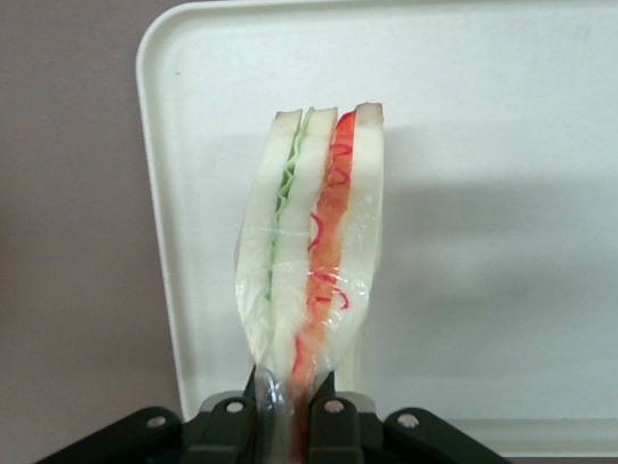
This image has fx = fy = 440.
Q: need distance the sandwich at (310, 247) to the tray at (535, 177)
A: Roughly 6.1 inches.
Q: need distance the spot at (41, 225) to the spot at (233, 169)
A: Roughly 5.0 inches.
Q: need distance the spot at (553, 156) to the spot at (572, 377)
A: Roughly 5.4 inches.
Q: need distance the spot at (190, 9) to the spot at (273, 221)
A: Roughly 5.6 inches.
